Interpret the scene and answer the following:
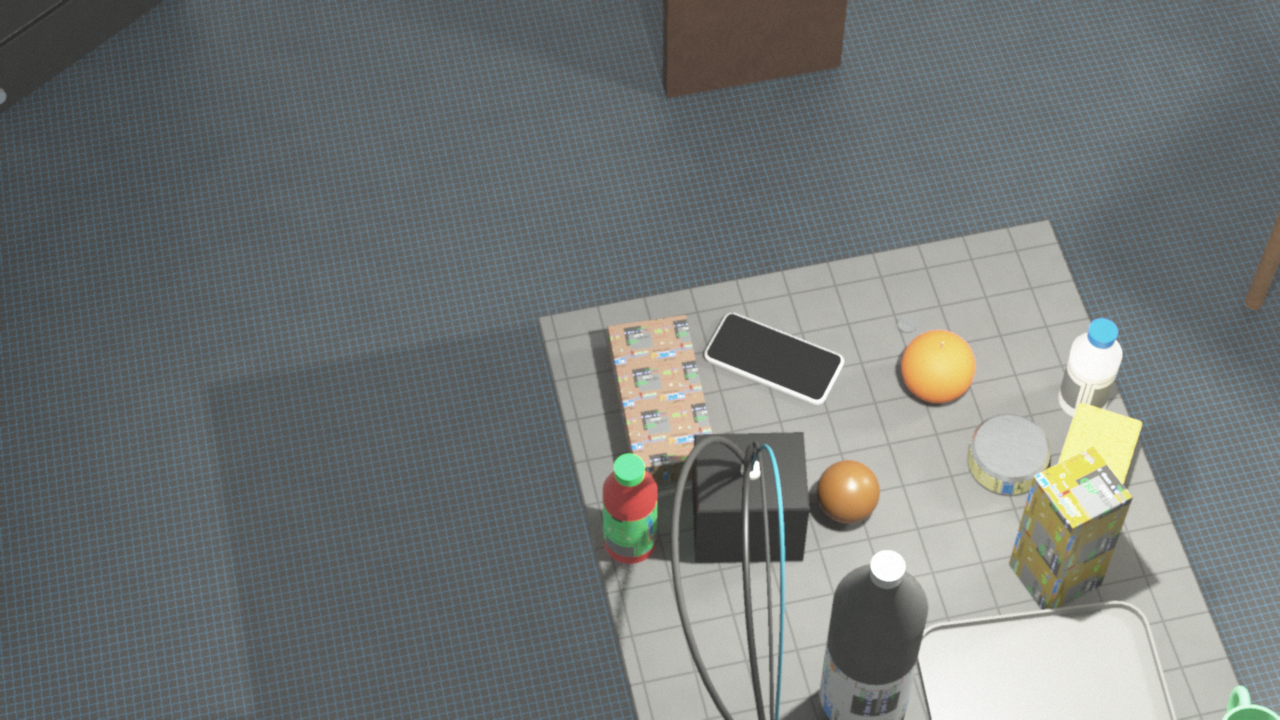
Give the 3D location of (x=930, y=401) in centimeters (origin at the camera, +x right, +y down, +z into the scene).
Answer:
(31.5, 4.5, 245.2)

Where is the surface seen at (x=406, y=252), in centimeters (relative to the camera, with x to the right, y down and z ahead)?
(-37.5, -17.3, 363.3)

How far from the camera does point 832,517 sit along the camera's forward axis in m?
2.368

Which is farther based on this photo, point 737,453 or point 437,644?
point 437,644

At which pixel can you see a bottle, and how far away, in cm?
(872, 642), 205.8 cm

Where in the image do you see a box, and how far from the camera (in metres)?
[1069,529], 2.189 metres

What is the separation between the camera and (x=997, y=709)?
7.465 feet

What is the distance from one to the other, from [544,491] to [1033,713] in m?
1.251

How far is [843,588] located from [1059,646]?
34.8cm

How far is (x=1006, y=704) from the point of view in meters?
2.278

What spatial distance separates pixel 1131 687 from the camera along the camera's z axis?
2.288 meters

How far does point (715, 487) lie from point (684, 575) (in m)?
0.123

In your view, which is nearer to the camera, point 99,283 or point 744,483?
point 744,483

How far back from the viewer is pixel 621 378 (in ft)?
8.037

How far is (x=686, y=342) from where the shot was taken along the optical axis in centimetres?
247.5

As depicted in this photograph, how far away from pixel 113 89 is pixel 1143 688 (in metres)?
2.221

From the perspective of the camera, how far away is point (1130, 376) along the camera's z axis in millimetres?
3499

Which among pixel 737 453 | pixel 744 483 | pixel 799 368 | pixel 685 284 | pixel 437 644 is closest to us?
pixel 744 483

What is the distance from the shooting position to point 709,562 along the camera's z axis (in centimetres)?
236.8
